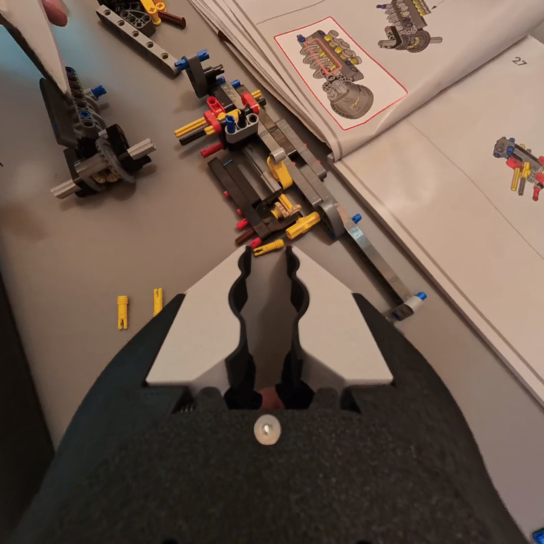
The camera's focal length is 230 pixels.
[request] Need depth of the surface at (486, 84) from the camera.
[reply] 17.0 cm
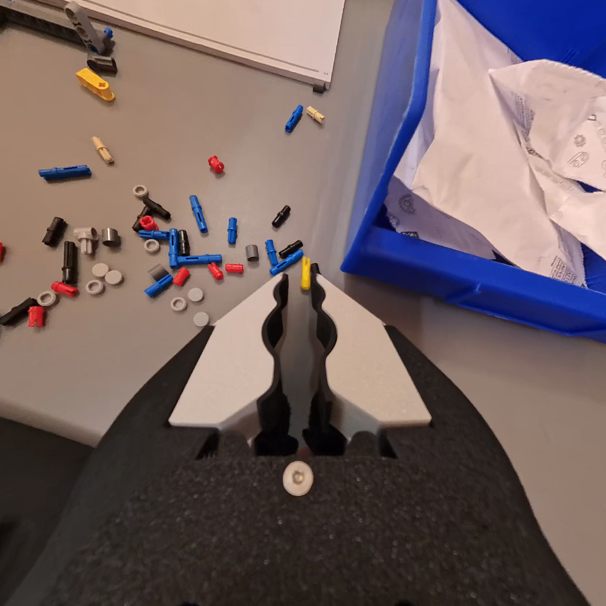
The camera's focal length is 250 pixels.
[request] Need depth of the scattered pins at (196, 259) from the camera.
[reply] 14.6 cm
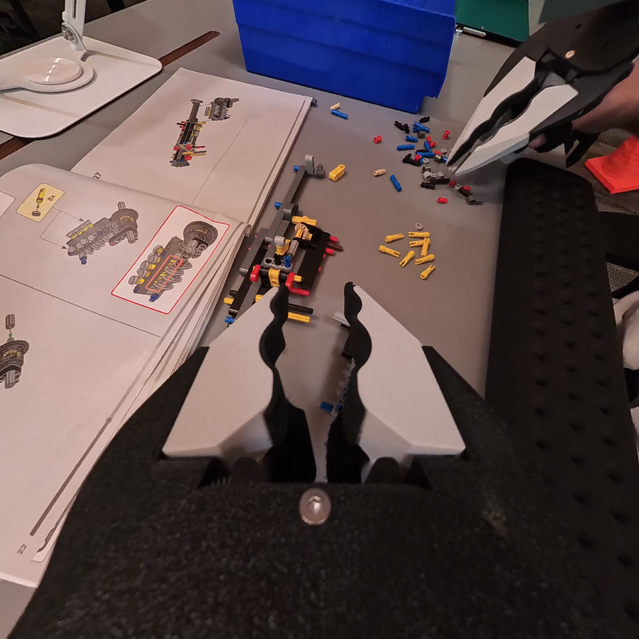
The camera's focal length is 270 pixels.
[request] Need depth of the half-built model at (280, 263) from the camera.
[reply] 21.2 cm
